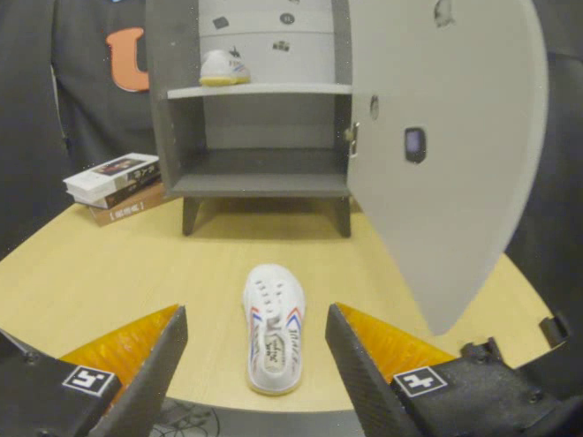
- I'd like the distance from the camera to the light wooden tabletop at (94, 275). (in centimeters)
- 39.0 cm
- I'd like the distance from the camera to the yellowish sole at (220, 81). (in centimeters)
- 41.9 cm
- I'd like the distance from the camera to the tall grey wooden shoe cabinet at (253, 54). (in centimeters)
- 53.4 cm
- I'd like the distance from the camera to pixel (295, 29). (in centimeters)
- 50.6 cm
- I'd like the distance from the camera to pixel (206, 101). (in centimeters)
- 60.7 cm
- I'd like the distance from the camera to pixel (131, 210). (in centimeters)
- 58.1 cm
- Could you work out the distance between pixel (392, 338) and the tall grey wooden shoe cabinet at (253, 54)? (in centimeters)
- 64.4 cm
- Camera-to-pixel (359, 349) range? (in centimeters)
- 10.1 cm
